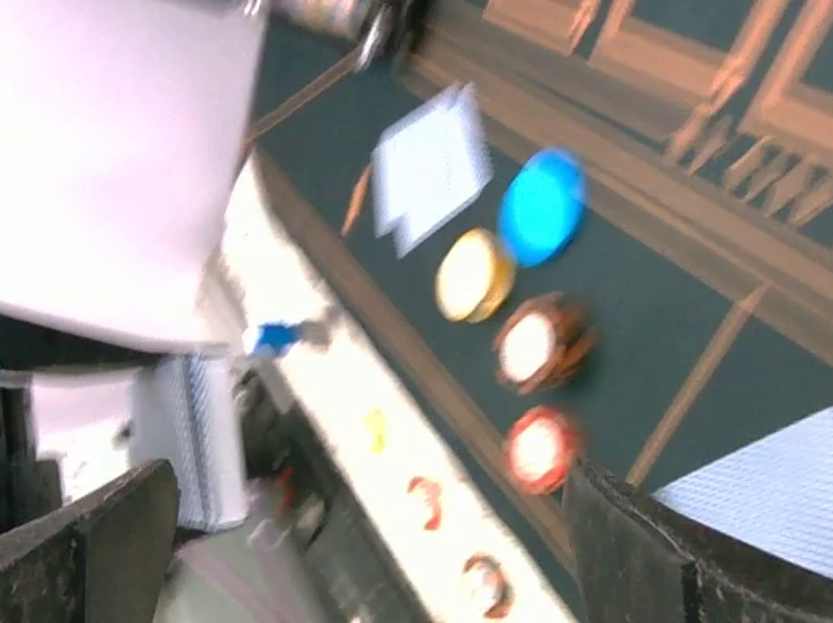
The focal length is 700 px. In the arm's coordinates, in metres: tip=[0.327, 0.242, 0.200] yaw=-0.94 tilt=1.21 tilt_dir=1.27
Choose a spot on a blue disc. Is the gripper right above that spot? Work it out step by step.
Blue disc: pixel (546, 192)
Where the gripper would land: (825, 427)
Error right in the image ≈ -0.129 m
Error up in the image ≈ 0.110 m
Image right, in the arm's axes = (cos(yaw), sin(yaw)) = (cos(-0.94), sin(-0.94)) = (0.590, -0.808)
Image up, in the arm's axes = (-sin(yaw), cos(yaw)) = (0.808, 0.590)
Move = error right × image right + error up × image up = -0.129 × (0.590, -0.808) + 0.110 × (0.808, 0.590) = (0.013, 0.169) m
New position = tip + move = (0.327, 0.242) + (0.013, 0.169) = (0.340, 0.411) m
Distance to move = √(0.013² + 0.169²) = 0.169 m
Lined up (within 0.02 m)? 0.169 ≥ 0.02, so no
